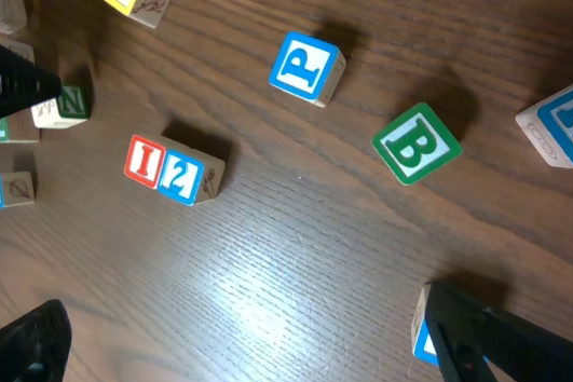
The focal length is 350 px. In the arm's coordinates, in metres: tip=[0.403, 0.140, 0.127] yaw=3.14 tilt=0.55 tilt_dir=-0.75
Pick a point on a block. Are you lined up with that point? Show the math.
Block: at (309, 68)
Spot straight below the gripper: (327, 235)
Gap right in the picture: about -0.005 m
Gap up in the picture: about 0.094 m
Picture right, in the arm's axes = (cos(yaw), sin(yaw)) = (cos(3.14), sin(3.14)) = (-1.000, 0.002)
Picture up, in the arm's axes = (-sin(yaw), cos(yaw)) = (-0.002, -1.000)
Move = gap right * picture right + gap up * picture up = -0.005 * (-1.000, 0.002) + 0.094 * (-0.002, -1.000) = (0.005, -0.094) m
Target = tip + move = (0.403, 0.140) + (0.005, -0.094) = (0.408, 0.046) m
Length of the move = sqrt(0.005^2 + (-0.094)^2) = 0.094 m
Lined up (within 0.02 m)? 0.094 >= 0.02, so no
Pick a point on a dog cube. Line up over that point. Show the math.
Dog cube: at (7, 187)
Spot straight below the gripper: (327, 235)
Gap right in the picture: about -0.279 m
Gap up in the picture: about 0.024 m
Picture right, in the arm's axes = (cos(yaw), sin(yaw)) = (cos(3.14), sin(3.14)) = (-1.000, 0.002)
Picture up, in the arm's axes = (-sin(yaw), cos(yaw)) = (-0.002, -1.000)
Move = gap right * picture right + gap up * picture up = -0.279 * (-1.000, 0.002) + 0.024 * (-0.002, -1.000) = (0.279, -0.025) m
Target = tip + move = (0.403, 0.140) + (0.279, -0.025) = (0.682, 0.115) m
Length of the move = sqrt(0.279^2 + (-0.025)^2) = 0.280 m
Lined up before the move (within 0.02 m)? 0.280 >= 0.02, so no
